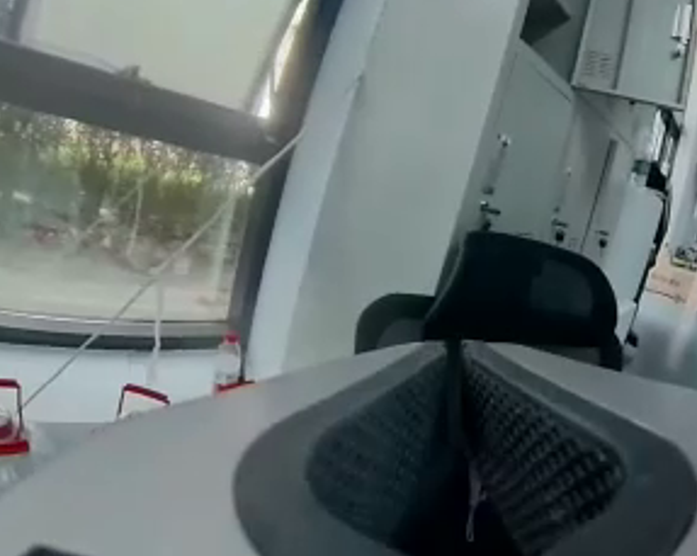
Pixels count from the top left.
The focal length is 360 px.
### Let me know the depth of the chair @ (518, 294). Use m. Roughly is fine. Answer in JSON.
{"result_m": 0.58}

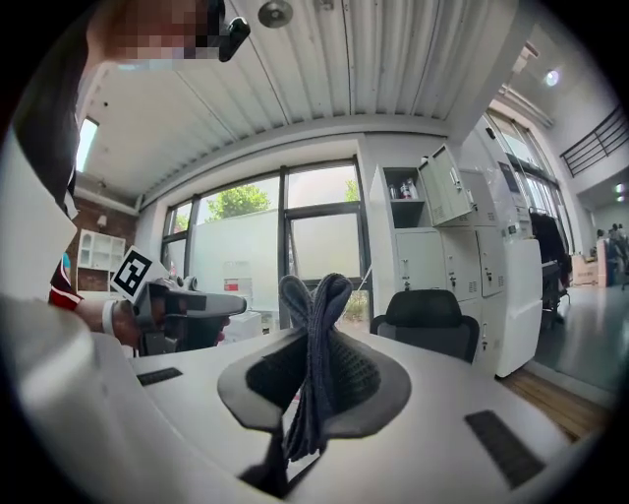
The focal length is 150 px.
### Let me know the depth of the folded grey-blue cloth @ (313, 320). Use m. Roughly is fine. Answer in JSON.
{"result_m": 0.09}

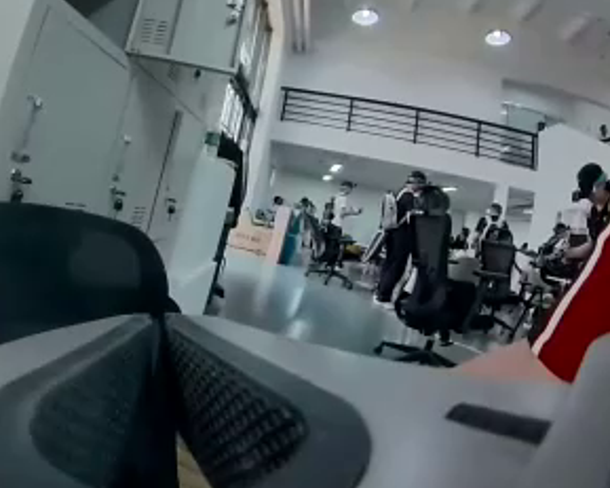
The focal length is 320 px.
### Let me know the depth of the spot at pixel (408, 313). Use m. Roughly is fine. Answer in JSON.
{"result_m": 2.30}

